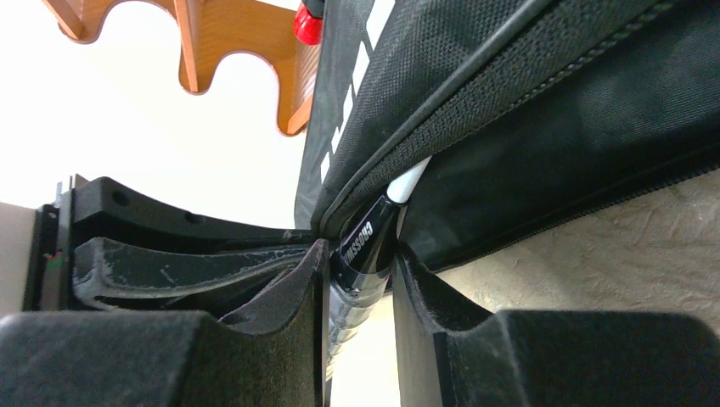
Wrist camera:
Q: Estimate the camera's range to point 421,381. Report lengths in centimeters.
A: about 6.6 cm
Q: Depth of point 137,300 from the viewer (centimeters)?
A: about 13.6 cm
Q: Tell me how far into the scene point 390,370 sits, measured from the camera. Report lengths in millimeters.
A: about 247 mm
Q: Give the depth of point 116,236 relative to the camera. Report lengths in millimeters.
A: about 147 mm
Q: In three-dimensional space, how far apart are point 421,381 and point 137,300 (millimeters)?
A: about 118 mm
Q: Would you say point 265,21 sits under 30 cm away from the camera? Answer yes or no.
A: no
